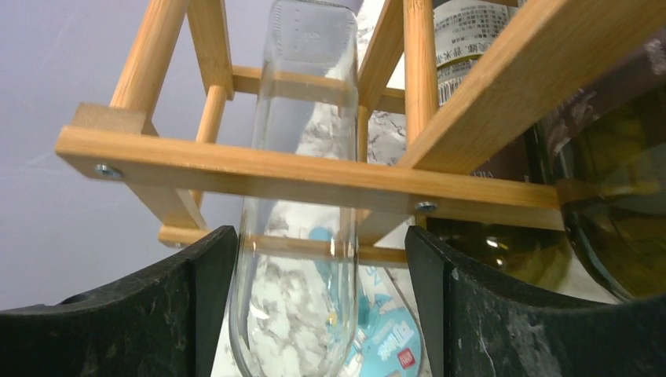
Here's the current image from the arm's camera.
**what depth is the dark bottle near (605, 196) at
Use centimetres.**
8.0 centimetres

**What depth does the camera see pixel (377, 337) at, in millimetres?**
271 millimetres

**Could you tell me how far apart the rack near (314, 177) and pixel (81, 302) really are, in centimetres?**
6.3 centimetres

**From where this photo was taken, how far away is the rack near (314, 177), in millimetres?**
103 millimetres

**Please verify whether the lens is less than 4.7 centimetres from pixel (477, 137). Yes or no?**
no

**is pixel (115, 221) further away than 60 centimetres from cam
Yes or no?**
no

